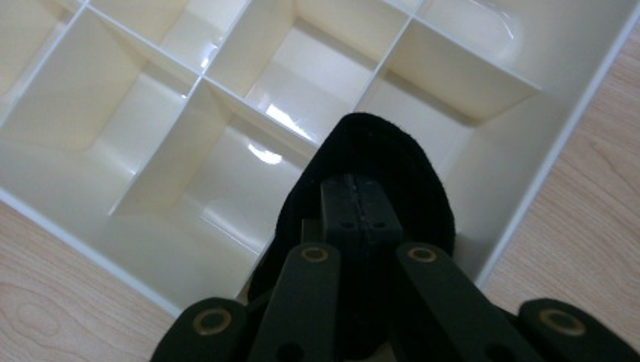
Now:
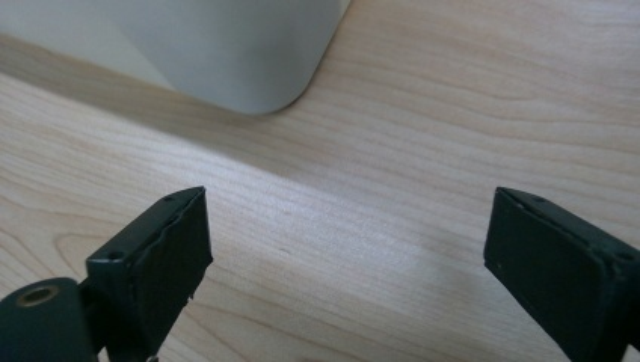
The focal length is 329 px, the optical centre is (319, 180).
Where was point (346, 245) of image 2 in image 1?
out of view
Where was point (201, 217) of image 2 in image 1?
on the gripper
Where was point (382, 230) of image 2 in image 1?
out of view
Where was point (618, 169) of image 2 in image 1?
out of view
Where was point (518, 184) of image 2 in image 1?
out of view
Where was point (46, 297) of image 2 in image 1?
on the gripper
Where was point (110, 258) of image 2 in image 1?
on the gripper
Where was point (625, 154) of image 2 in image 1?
out of view
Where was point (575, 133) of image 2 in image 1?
out of view
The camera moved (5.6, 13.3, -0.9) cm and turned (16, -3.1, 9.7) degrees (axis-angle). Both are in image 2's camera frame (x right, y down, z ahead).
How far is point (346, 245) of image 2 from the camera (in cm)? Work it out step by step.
Same point in image 1: out of view, so can't triangulate
Depth by eye: about 12.7 cm
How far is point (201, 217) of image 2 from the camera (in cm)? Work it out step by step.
Same point in image 1: it moves with the camera, so can't triangulate
Depth by eye: about 8.6 cm
